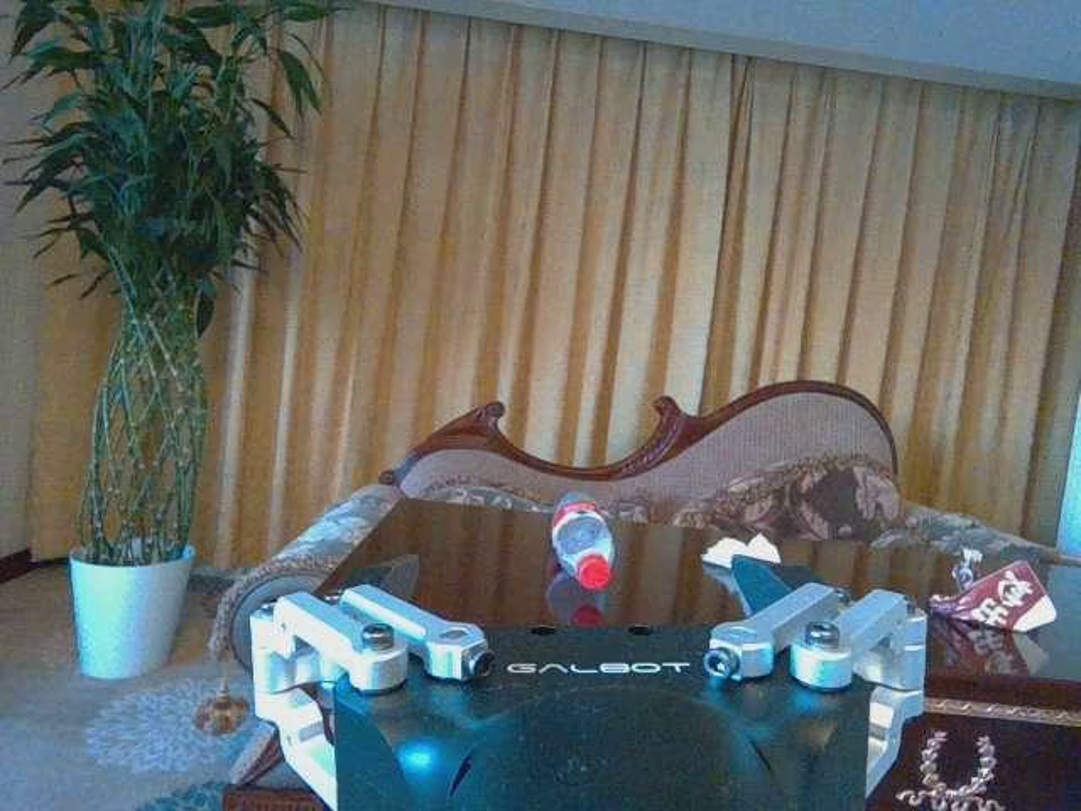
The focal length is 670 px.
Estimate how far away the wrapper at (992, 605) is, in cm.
71.8
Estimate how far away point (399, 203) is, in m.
2.631
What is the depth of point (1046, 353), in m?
2.801
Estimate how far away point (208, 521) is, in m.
2.663
